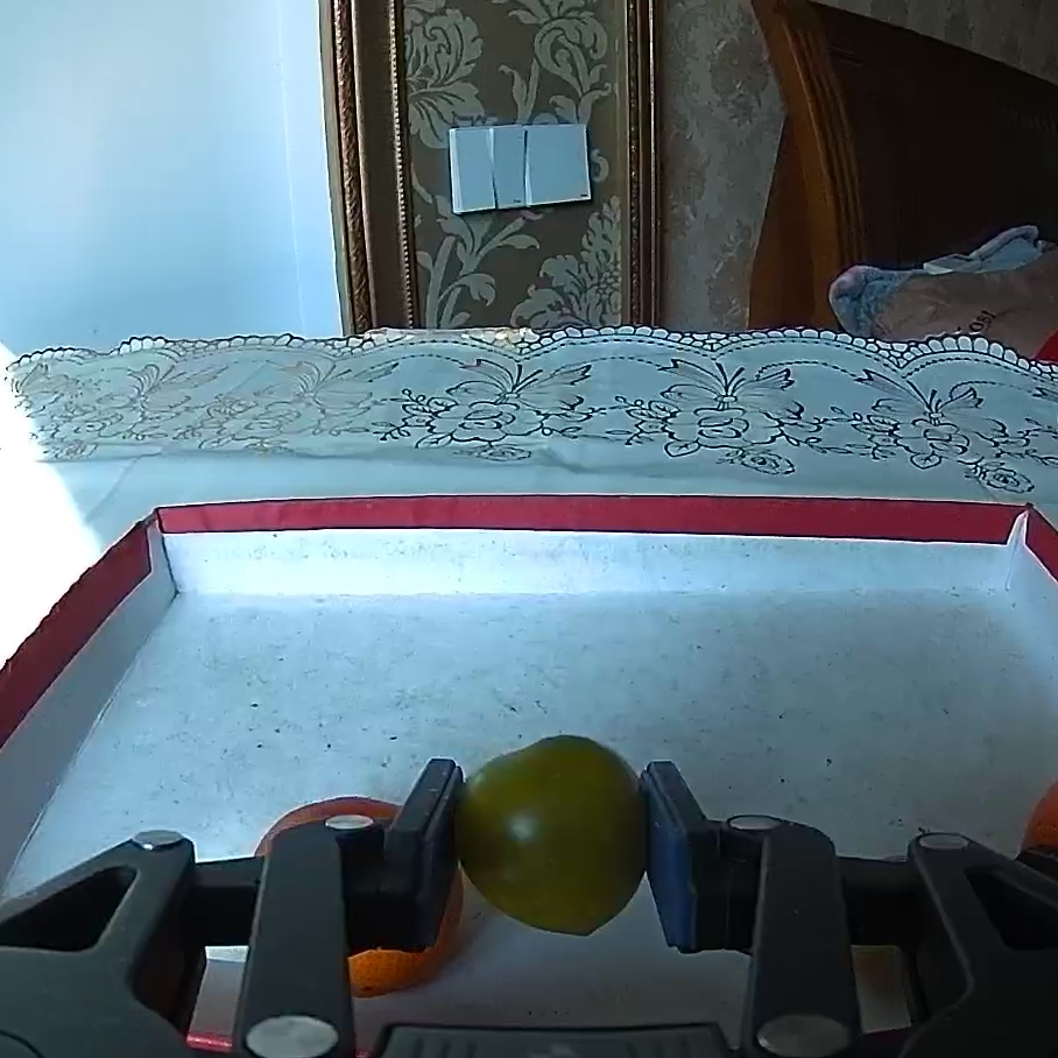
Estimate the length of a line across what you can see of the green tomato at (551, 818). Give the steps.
True size ≈ 3.1 cm
Edge pixels: (551, 738), (551, 930)
Size in pixels = 930 - 738 = 192 px
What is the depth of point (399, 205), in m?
0.782
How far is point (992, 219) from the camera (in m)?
1.340
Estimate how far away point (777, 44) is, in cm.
100.1
